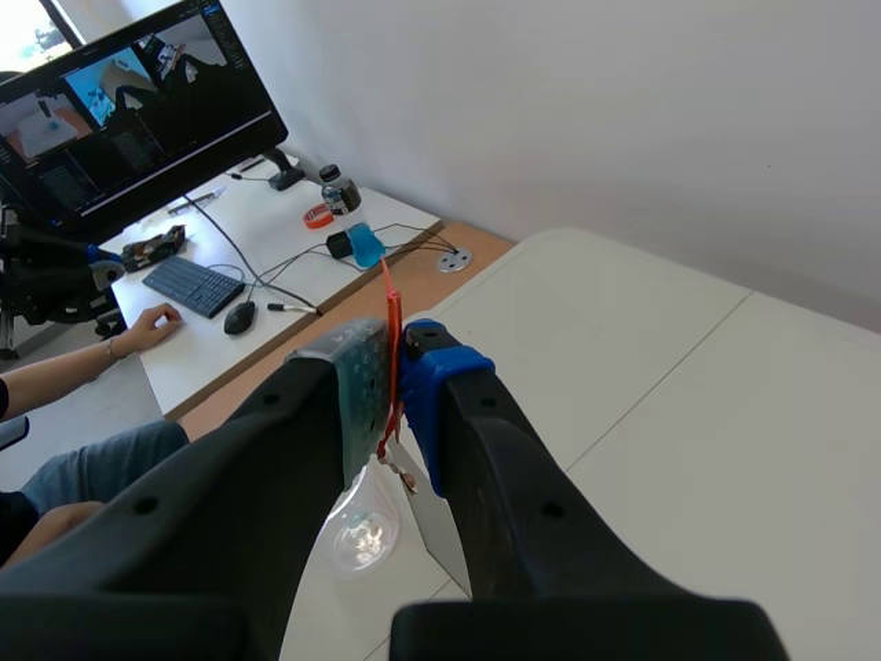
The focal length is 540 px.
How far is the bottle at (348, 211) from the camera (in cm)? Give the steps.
Physical span ≈ 22.6 cm
Edges: (326, 166), (375, 263)
Span in pixels = √((375 - 326)² + (263 - 166)²) = 109 px
Distance from the camera = focal length · physical span / span in pixels = 540 · 22.6 / 109 = 112.0 cm
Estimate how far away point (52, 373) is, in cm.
113.5
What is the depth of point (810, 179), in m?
0.549
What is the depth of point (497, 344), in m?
0.570
